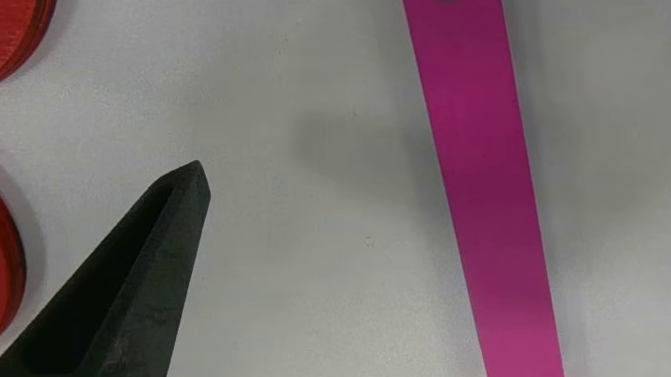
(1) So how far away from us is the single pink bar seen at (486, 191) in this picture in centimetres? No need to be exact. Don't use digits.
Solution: Fourteen centimetres
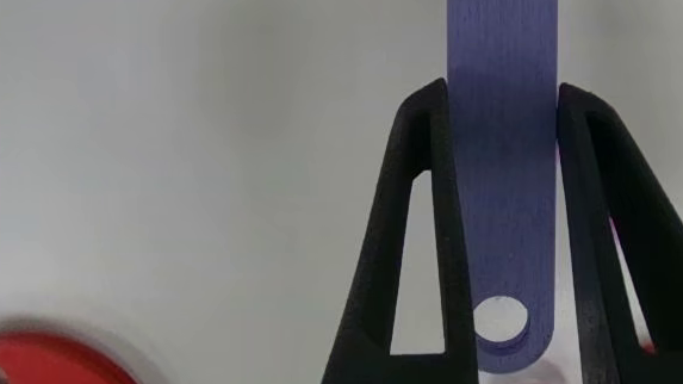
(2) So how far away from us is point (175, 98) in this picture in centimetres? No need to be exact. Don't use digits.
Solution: Nineteen centimetres
